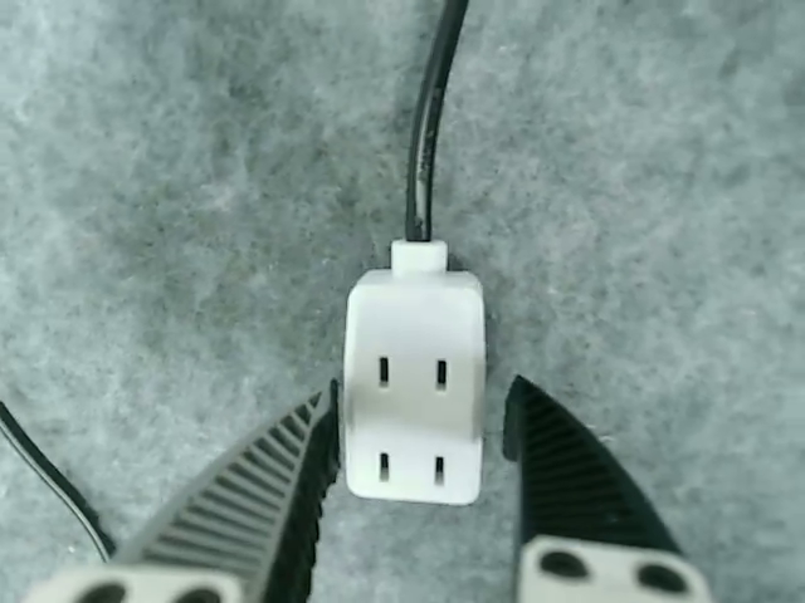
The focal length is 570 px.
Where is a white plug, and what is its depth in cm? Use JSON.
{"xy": [415, 348], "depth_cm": 11.5}
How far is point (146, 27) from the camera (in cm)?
11.4
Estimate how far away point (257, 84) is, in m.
0.12
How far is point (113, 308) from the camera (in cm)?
13.9
